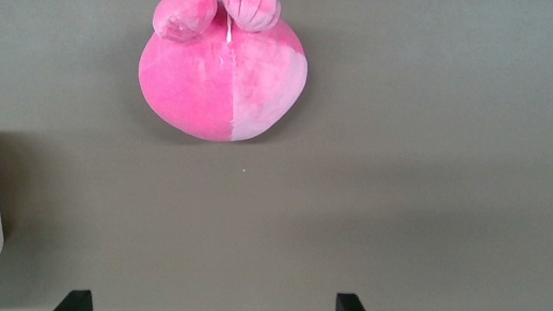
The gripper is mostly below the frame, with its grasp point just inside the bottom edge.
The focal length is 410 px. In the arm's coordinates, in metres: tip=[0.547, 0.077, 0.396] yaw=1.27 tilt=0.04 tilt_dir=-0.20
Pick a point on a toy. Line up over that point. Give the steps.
Toy: pixel (223, 65)
Going straight down, the gripper lands at: (234, 152)
Error right in the image ≈ -0.006 m
Error up in the image ≈ 0.107 m
Image right, in the arm's axes = (cos(yaw), sin(yaw)) = (cos(1.27), sin(1.27)) = (0.296, 0.955)
Image up, in the arm's axes = (-sin(yaw), cos(yaw)) = (-0.955, 0.296)
Move = error right × image right + error up × image up = -0.006 × (0.296, 0.955) + 0.107 × (-0.955, 0.296) = (-0.104, 0.026) m
New position = tip + move = (0.547, 0.077) + (-0.104, 0.026) = (0.443, 0.103) m
Length of the move = √((-0.104)² + 0.026²) = 0.107 m
Lined up before the move (within 0.02 m)? 0.107 ≥ 0.02, so no
